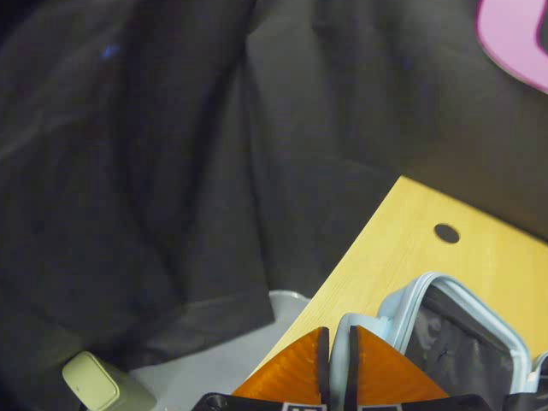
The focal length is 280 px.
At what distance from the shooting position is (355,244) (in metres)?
0.448

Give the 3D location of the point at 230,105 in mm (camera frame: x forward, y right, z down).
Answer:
(550, -104, -240)

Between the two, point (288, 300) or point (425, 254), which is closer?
point (425, 254)

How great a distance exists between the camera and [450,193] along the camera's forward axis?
51.7 centimetres

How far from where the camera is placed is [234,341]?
0.925 m

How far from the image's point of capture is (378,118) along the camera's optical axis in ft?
1.671

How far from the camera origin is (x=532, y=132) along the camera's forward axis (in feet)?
1.015

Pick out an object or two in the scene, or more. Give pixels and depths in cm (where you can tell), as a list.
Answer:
- small pale green box (97, 384)
- wooden table (482, 256): 40.5 cm

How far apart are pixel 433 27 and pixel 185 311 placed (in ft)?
3.410

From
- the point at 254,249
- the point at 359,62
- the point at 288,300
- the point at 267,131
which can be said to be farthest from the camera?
the point at 288,300

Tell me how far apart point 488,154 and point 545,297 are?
0.355 metres

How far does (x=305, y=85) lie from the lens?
52.7 cm

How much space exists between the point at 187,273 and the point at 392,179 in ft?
2.018

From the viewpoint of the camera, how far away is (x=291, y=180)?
71.3 centimetres

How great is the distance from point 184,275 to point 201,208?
24.2cm

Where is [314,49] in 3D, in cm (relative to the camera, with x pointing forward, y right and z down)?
(47.2, 5.9, -36.0)

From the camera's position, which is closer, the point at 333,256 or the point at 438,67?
the point at 438,67

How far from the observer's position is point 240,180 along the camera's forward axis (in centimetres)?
67.3
